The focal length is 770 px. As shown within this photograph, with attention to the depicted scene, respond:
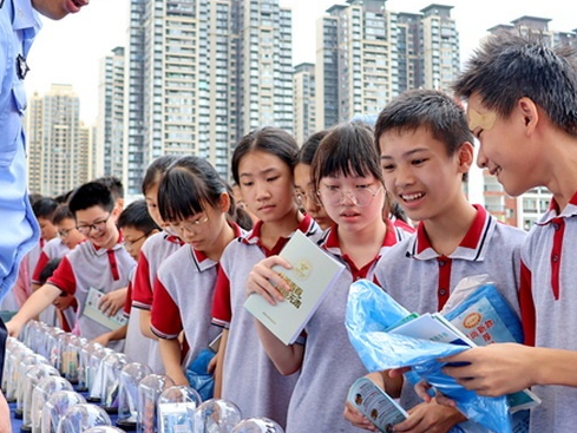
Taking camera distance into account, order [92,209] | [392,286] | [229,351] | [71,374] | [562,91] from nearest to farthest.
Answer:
1. [562,91]
2. [392,286]
3. [229,351]
4. [71,374]
5. [92,209]

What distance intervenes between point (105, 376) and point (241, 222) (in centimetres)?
99

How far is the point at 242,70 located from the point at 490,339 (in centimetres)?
906

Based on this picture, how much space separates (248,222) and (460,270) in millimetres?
1722

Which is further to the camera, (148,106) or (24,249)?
(148,106)

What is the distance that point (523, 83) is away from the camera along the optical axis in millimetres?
1222

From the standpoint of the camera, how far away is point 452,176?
1541 mm

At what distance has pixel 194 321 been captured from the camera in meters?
2.50

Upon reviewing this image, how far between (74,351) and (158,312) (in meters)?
0.42

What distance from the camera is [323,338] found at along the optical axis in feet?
5.87

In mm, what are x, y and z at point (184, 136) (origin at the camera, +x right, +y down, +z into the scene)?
(-1275, -986, 9480)

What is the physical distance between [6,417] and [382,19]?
815 centimetres

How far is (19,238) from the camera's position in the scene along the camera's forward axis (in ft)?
4.14

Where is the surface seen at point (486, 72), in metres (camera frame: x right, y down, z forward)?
(0.32, -0.23, 1.26)

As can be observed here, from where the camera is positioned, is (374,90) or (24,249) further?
(374,90)

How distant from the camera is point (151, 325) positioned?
269 centimetres

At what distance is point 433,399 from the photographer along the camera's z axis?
1.31 m

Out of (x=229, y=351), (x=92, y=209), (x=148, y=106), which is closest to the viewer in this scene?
(x=229, y=351)

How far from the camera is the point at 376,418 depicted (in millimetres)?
1279

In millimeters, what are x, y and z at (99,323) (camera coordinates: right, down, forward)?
(-882, 501, 3617)

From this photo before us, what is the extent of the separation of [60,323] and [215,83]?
610 centimetres

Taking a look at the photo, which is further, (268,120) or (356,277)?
(268,120)

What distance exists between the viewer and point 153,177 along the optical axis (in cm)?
303
